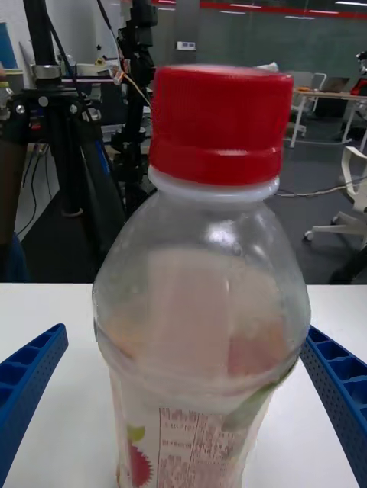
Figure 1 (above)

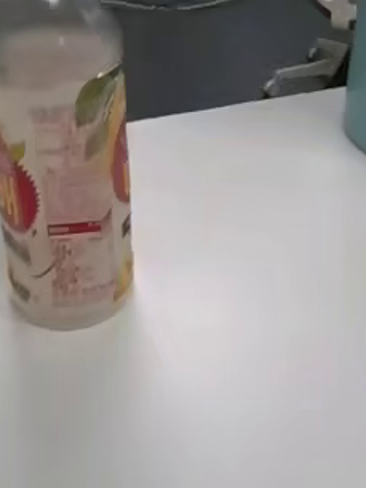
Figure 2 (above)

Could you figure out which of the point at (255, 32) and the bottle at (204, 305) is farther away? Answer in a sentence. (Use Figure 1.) Of the point at (255, 32) and the bottle at (204, 305), the more remote from the camera is the point at (255, 32).
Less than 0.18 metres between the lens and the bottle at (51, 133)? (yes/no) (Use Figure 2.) no
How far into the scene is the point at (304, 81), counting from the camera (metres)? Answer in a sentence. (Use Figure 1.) By my estimate, the point at (304, 81) is 4.82 metres from the camera.
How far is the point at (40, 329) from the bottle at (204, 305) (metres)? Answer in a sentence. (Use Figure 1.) A straight line from the point at (40, 329) to the bottle at (204, 305) would be 0.24 metres long.
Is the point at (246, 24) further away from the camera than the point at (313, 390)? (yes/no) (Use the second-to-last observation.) yes
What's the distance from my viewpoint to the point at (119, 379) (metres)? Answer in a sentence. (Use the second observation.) The camera is separated from the point at (119, 379) by 0.30 metres.
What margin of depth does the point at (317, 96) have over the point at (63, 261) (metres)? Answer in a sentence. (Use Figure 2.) The depth of the point at (317, 96) exceeds that of the point at (63, 261) by 0.24 metres.
